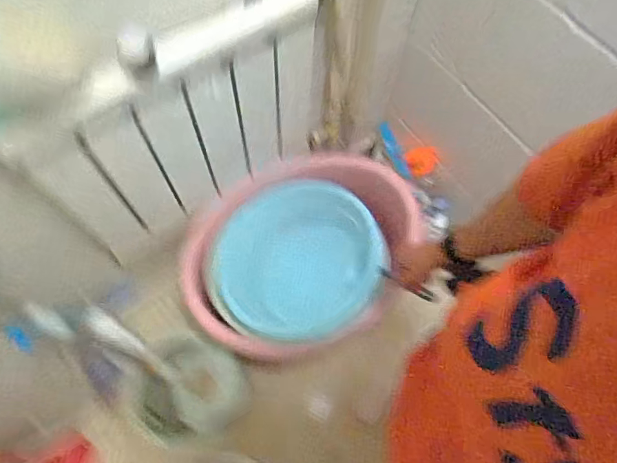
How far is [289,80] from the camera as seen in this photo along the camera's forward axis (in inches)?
47.05

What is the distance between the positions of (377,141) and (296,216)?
1.821ft

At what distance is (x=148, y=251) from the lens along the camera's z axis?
1.133m

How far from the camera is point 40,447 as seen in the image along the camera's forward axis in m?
1.110

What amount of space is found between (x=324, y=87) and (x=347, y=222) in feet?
1.425

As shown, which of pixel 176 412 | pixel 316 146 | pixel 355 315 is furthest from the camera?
pixel 316 146

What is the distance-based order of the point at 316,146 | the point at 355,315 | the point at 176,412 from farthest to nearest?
1. the point at 316,146
2. the point at 176,412
3. the point at 355,315

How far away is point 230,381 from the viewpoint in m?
1.266

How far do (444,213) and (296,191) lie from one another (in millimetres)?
565

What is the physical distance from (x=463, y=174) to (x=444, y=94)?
253 mm

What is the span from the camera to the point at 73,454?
116.4cm

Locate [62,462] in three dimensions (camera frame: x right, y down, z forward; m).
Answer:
(-0.626, 0.588, 1.143)

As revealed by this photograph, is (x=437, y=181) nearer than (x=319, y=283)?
No

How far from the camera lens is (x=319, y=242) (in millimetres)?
1047

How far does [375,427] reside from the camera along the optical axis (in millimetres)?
1267

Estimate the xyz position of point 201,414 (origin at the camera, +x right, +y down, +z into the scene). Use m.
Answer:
(-0.290, 0.499, 1.211)

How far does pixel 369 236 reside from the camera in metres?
1.050

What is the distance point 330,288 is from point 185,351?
0.503 meters

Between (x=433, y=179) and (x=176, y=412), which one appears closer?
(x=176, y=412)

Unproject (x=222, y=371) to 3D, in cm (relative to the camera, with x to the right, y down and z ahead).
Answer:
(-24.5, 40.0, 126.9)

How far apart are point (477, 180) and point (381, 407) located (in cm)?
74.8

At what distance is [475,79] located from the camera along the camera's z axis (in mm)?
1075

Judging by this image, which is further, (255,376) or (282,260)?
(255,376)
